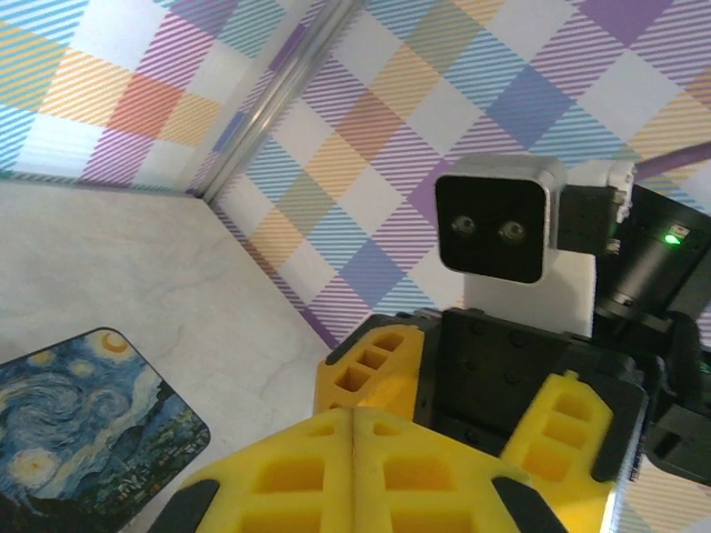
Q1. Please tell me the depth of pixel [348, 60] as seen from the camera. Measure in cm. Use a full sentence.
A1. The z-distance from the camera to pixel [348, 60] is 73.1cm.

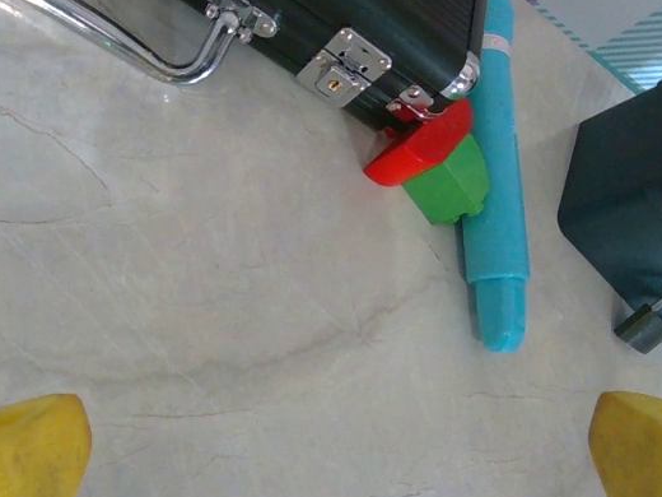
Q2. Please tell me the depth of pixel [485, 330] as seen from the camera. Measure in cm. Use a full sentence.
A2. The z-distance from the camera to pixel [485, 330] is 24.9cm.

